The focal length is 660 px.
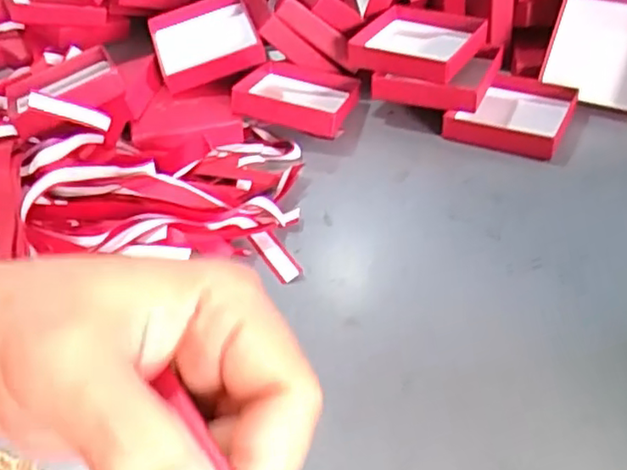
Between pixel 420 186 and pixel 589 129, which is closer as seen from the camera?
pixel 420 186

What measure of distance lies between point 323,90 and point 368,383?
334mm

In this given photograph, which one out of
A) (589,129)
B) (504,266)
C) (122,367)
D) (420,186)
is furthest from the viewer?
(589,129)

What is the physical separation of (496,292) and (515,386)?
71 mm

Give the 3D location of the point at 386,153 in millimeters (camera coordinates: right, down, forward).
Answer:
(60, -67, 538)

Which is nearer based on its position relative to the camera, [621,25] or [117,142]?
[117,142]

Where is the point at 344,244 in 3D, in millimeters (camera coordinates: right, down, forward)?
(21, 7, 445)

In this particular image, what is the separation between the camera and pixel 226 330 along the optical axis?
171 mm

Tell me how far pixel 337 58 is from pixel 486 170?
18.5 centimetres

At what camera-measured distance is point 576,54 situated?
588mm

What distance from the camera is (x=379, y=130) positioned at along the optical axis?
58.1cm

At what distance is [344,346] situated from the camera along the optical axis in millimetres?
376

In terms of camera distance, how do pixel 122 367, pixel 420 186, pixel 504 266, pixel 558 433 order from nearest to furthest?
1. pixel 122 367
2. pixel 558 433
3. pixel 504 266
4. pixel 420 186

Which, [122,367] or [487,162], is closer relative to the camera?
[122,367]

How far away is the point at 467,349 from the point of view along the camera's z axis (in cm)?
36.7

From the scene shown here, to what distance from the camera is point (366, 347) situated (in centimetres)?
37.5

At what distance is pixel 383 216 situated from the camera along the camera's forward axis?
46.5cm

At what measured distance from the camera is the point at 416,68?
0.546 meters

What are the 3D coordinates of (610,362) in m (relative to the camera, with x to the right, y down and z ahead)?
(0.160, 0.069, 0.354)

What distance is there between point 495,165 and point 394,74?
119 mm

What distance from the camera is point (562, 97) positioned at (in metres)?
0.590

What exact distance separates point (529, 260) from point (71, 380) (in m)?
0.341
